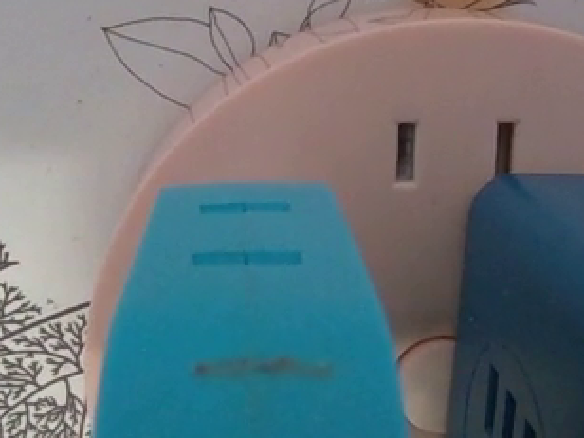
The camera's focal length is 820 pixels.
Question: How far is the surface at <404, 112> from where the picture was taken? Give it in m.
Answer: approx. 0.117 metres

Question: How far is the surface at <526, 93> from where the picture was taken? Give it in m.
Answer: approx. 0.118 metres

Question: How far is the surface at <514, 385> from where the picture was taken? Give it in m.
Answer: approx. 0.099 metres

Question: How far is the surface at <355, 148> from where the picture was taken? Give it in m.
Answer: approx. 0.118 metres

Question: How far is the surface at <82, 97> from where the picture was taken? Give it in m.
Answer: approx. 0.133 metres

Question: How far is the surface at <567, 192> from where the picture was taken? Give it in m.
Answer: approx. 0.109 metres

